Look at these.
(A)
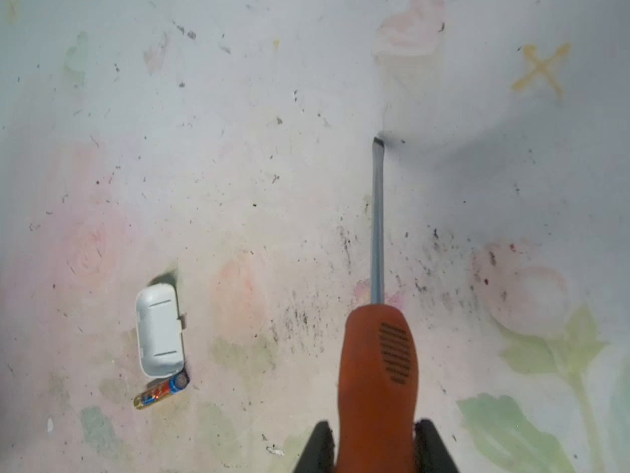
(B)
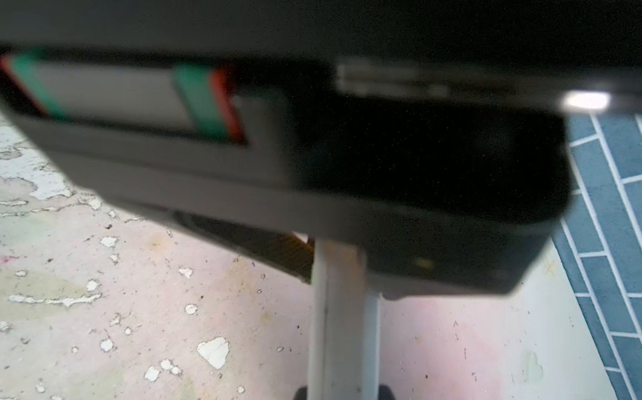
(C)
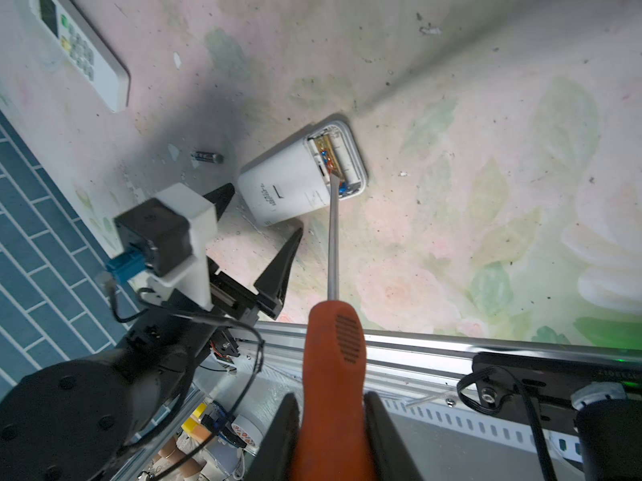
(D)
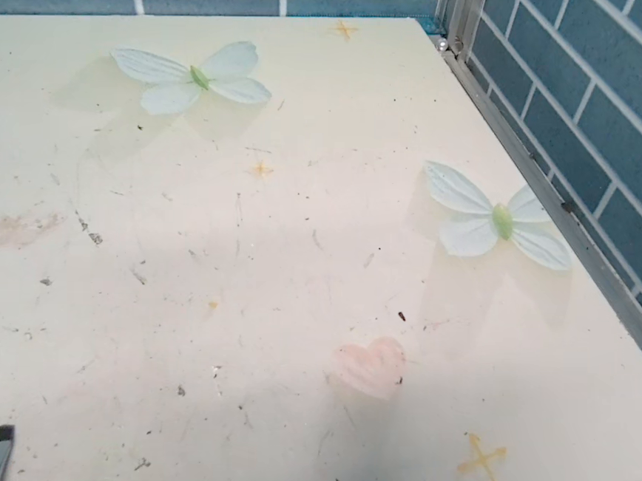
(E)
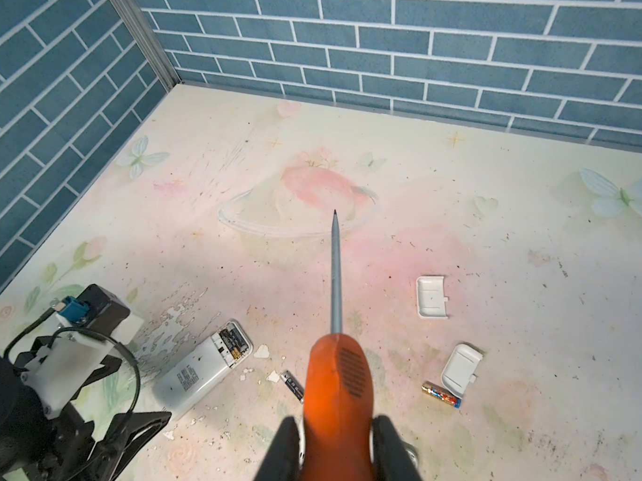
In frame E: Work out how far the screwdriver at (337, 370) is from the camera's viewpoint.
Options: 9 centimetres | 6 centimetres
9 centimetres
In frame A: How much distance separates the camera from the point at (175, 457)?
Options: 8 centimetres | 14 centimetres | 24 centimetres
24 centimetres
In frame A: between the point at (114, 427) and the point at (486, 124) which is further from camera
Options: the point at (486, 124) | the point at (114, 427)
the point at (114, 427)
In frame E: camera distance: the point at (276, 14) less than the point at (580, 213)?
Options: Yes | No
No
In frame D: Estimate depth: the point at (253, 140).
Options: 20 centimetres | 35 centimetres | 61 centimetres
35 centimetres
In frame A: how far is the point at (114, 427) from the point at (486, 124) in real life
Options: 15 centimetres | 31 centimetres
31 centimetres
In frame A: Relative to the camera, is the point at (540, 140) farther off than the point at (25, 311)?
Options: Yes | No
No
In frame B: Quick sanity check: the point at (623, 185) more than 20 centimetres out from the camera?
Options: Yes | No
Yes
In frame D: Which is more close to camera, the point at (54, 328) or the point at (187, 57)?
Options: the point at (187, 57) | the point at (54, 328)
the point at (54, 328)
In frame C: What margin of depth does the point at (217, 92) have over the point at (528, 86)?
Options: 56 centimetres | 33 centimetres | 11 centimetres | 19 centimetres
11 centimetres
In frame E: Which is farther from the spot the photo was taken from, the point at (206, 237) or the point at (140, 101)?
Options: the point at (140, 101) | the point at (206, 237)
the point at (140, 101)
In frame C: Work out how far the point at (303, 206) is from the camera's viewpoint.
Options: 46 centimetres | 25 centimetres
25 centimetres
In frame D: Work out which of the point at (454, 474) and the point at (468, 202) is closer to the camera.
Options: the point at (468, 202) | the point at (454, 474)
the point at (454, 474)
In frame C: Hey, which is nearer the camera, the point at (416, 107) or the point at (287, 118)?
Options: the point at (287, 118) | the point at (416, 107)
the point at (416, 107)
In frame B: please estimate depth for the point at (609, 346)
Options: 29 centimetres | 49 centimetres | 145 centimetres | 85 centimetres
49 centimetres
